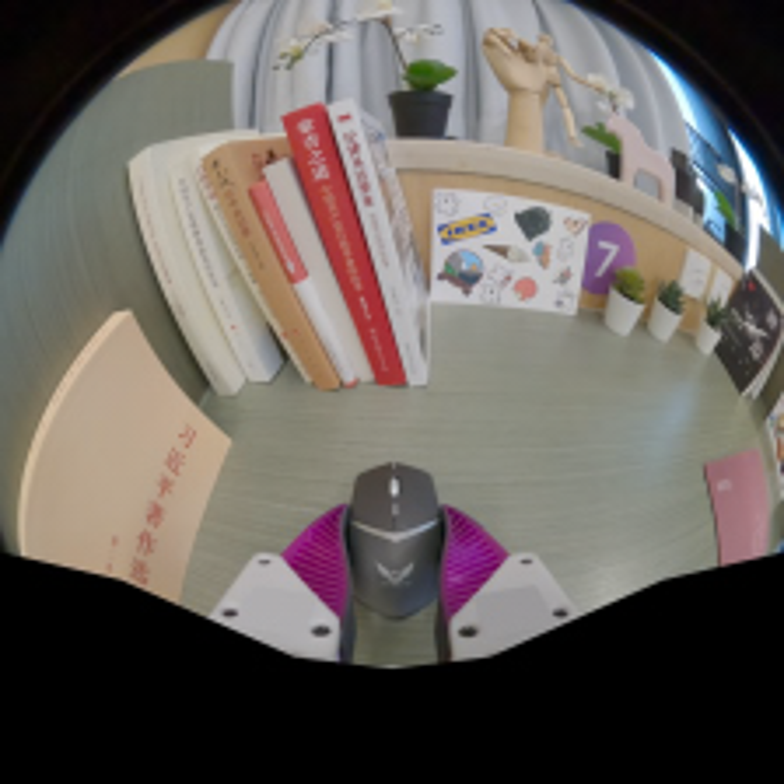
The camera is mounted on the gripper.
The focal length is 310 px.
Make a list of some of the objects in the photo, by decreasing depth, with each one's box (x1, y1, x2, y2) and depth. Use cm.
- sticker sheet: [430, 189, 592, 315]; 33.7 cm
- purple round card: [581, 224, 637, 294]; 30.9 cm
- small potted plant: [606, 266, 644, 336]; 30.8 cm
- white book: [168, 154, 284, 382]; 22.6 cm
- white book: [130, 136, 245, 396]; 18.1 cm
- white book: [329, 98, 430, 385]; 16.7 cm
- white book: [266, 158, 374, 382]; 15.3 cm
- red book: [284, 105, 406, 385]; 14.8 cm
- brown book: [203, 136, 340, 388]; 14.1 cm

